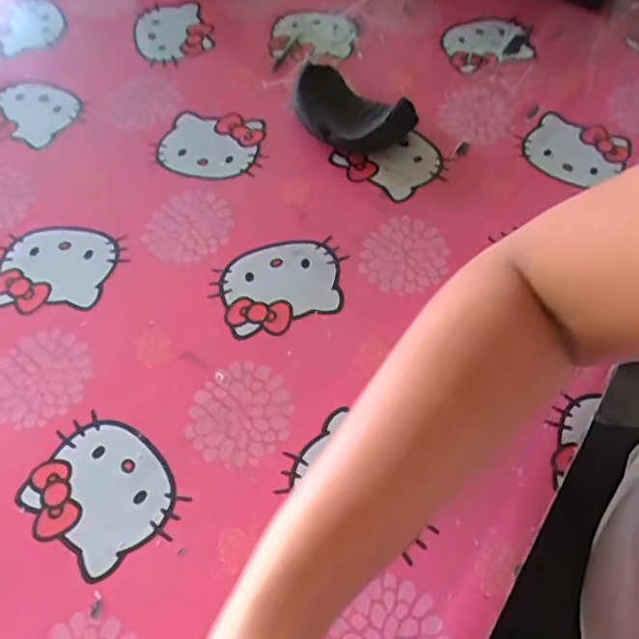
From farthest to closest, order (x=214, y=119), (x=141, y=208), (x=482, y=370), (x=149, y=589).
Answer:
(x=214, y=119)
(x=141, y=208)
(x=149, y=589)
(x=482, y=370)

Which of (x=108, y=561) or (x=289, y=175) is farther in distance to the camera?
(x=289, y=175)

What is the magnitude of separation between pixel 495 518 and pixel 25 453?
275 millimetres

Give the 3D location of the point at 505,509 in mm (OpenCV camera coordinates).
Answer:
(105, 107, 331)

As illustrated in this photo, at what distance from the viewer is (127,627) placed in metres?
0.30

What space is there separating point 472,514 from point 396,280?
0.16 meters

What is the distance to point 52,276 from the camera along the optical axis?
0.41 m

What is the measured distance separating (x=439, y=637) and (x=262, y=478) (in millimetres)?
125

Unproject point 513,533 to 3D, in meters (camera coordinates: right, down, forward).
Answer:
(0.108, 0.119, 0.326)

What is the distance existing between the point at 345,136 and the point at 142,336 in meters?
0.22

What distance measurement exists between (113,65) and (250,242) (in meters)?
0.24

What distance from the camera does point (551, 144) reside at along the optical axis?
0.47 metres

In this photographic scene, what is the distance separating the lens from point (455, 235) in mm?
425

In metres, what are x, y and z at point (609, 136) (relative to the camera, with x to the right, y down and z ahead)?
(0.237, -0.149, 0.477)

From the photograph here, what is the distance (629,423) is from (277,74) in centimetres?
43.8

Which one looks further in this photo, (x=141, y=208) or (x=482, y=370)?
(x=141, y=208)

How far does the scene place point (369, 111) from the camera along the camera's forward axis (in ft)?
1.54

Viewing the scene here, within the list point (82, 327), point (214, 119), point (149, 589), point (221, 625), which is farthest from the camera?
point (214, 119)

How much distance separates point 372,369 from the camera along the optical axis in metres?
0.38

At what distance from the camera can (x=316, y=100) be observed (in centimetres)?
46.7

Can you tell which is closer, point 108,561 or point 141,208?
point 108,561

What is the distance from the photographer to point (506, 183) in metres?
0.45

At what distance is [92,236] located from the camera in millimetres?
424
